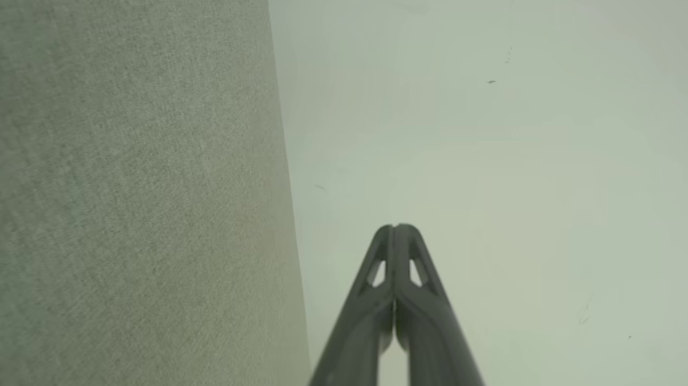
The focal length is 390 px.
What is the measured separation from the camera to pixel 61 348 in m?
0.151

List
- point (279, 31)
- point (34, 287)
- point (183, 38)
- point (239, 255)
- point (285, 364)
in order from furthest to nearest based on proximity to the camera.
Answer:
point (279, 31) > point (285, 364) > point (239, 255) > point (183, 38) > point (34, 287)

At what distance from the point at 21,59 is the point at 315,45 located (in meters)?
0.415

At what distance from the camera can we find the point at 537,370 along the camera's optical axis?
0.717m

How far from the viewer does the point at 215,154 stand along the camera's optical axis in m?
0.255

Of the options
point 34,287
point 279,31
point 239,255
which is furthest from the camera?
point 279,31

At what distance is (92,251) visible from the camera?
0.164m

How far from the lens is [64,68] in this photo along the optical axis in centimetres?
15.0

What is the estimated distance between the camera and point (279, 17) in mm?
508

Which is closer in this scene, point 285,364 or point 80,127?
point 80,127

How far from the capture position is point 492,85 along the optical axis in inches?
19.84

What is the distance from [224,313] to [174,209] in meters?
0.096

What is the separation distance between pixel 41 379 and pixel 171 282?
0.249 feet

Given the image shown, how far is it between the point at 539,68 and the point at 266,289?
429 mm

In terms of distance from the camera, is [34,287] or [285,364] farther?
[285,364]

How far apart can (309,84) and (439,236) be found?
1.010 feet

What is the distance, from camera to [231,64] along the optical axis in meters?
0.273

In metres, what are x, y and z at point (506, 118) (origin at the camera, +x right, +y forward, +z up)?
(0.225, 0.520, 0.105)

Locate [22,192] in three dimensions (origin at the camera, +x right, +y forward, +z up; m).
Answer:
(-0.106, 0.136, 0.000)

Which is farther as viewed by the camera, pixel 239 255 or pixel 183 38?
pixel 239 255

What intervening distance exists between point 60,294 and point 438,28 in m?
0.472

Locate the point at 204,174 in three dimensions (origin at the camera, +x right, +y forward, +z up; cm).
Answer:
(-8.3, 24.3, 1.1)

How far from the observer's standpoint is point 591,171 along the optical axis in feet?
1.717
